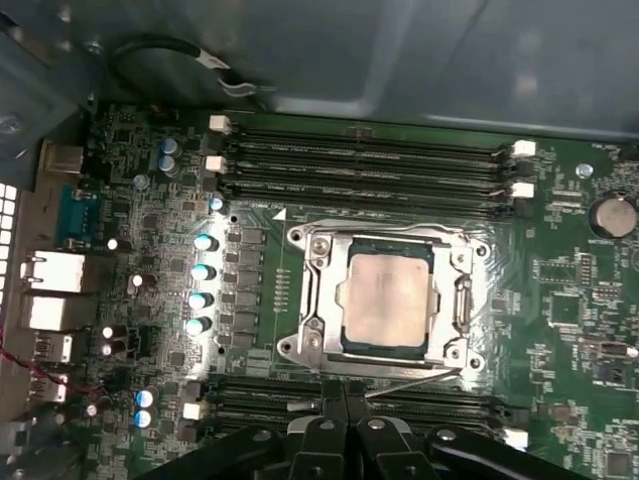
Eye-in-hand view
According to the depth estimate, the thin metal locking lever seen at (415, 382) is 20 centimetres from the camera.
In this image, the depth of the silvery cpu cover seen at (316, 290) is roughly 20 centimetres.
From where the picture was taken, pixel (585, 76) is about 15 centimetres away.
